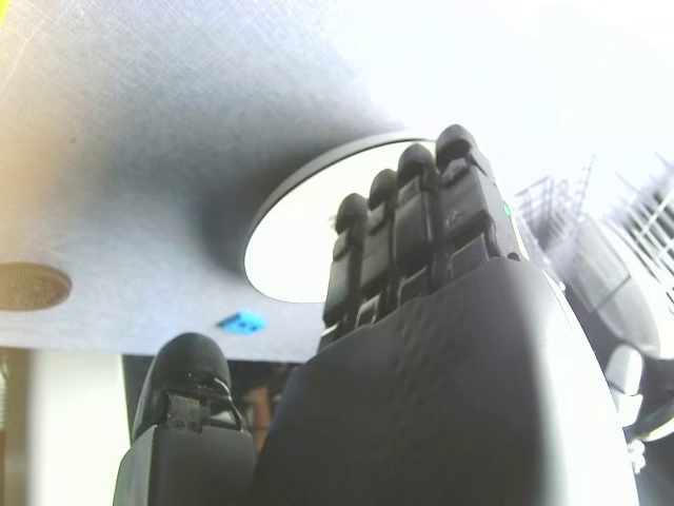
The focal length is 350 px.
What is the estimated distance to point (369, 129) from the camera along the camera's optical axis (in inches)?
8.26

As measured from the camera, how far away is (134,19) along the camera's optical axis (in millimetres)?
120

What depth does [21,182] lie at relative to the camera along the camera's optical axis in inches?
5.94

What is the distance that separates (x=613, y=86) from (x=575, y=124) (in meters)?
0.037

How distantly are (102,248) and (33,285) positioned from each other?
0.045m

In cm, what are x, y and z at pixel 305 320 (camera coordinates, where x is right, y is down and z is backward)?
(-6.9, 6.5, -43.4)

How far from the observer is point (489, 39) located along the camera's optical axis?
0.630 ft

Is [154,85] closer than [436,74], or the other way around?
[154,85]

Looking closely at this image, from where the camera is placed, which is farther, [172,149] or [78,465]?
[78,465]

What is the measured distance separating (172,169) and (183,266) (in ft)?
0.299

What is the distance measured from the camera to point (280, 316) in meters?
0.390

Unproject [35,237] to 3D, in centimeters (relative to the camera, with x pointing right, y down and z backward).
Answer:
(-17.1, -1.7, -17.9)

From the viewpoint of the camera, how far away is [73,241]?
0.630ft

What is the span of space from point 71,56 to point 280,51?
78 mm

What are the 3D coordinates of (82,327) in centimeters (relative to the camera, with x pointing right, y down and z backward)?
(-21.3, 4.4, -26.2)

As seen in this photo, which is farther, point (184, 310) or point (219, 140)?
point (184, 310)

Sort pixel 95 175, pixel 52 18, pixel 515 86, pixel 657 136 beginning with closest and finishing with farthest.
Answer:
pixel 52 18
pixel 95 175
pixel 515 86
pixel 657 136

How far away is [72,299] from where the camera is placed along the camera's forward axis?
0.232 m

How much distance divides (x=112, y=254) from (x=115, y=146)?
0.084 m

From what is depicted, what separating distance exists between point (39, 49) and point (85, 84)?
17 millimetres

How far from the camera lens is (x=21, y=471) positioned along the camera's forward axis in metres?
0.442

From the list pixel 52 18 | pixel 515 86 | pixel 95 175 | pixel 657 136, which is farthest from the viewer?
pixel 657 136

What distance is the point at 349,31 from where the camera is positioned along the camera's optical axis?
6.18 inches
